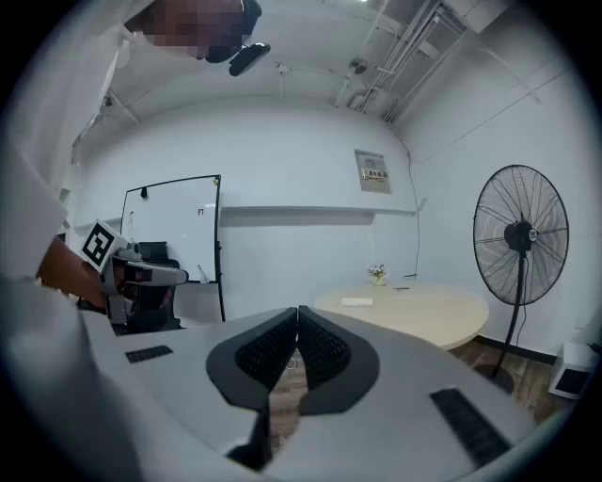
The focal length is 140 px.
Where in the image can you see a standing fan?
[522,235]

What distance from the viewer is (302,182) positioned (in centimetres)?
133.9

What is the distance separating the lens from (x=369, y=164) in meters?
1.544

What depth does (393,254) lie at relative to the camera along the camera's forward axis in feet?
4.862

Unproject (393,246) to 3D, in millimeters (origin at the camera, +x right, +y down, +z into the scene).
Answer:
(1075, 79, 1492)

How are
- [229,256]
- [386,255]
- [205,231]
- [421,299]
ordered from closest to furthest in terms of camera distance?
[421,299] < [205,231] < [229,256] < [386,255]

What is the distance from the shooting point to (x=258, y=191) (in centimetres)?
126.5

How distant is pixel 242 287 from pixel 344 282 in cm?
106.7

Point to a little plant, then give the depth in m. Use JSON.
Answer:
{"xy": [376, 274], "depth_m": 1.049}

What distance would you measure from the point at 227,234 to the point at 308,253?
0.845m

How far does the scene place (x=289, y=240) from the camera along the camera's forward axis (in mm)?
1415

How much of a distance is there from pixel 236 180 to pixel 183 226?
63.8 cm

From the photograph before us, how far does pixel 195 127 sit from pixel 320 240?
6.715 ft

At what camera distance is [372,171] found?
1.537 metres

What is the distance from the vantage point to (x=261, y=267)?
1351mm

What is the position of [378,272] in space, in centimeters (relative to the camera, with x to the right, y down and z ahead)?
(61.5, 26.5, 104.0)

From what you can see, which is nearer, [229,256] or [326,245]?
[229,256]

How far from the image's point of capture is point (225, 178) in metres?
1.231
